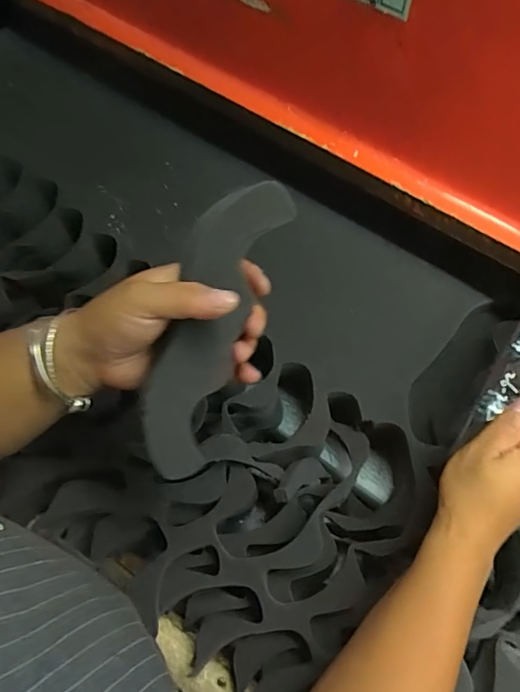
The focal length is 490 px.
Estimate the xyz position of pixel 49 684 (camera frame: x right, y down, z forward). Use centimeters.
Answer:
(-9.6, 15.6, 21.9)

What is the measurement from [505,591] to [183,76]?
61.2 centimetres

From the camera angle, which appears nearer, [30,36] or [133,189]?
[133,189]

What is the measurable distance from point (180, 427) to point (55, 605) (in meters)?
0.12

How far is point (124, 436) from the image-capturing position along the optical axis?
0.45 m

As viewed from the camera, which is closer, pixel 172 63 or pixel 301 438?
pixel 301 438

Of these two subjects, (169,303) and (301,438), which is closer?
(169,303)

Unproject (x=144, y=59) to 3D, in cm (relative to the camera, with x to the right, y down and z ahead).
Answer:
(-12.9, -32.5, 59.8)

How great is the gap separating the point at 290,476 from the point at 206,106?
0.43 m

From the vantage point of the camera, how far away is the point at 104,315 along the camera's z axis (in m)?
0.30

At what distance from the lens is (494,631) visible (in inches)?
13.40

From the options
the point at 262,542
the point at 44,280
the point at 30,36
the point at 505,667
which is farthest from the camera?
the point at 30,36

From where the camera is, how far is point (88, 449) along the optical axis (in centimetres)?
44.3

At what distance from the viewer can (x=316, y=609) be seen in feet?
1.23

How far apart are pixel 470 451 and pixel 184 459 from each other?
0.697 ft

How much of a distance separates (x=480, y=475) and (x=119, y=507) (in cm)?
29.4

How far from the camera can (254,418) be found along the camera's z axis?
0.48 m

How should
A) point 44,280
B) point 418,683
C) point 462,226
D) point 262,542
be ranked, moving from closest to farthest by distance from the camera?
1. point 418,683
2. point 262,542
3. point 462,226
4. point 44,280

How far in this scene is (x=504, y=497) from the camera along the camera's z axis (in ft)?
1.06

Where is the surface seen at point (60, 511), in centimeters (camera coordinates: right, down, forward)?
(-16.4, 13.9, 40.6)

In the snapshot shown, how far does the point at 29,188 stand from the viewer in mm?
568

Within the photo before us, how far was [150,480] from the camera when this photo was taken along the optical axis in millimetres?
429

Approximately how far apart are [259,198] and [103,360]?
146 millimetres
